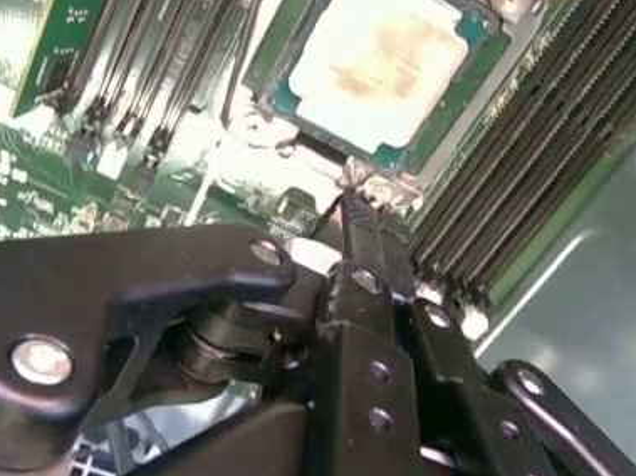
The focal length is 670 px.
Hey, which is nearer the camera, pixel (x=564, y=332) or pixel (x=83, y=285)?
Pixel (x=83, y=285) is closer.
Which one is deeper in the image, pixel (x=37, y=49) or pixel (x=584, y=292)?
Pixel (x=584, y=292) is further.
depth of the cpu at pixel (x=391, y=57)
It's roughly 7.8 inches from the lens.
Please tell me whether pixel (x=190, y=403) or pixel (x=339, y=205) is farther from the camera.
Looks like pixel (x=339, y=205).
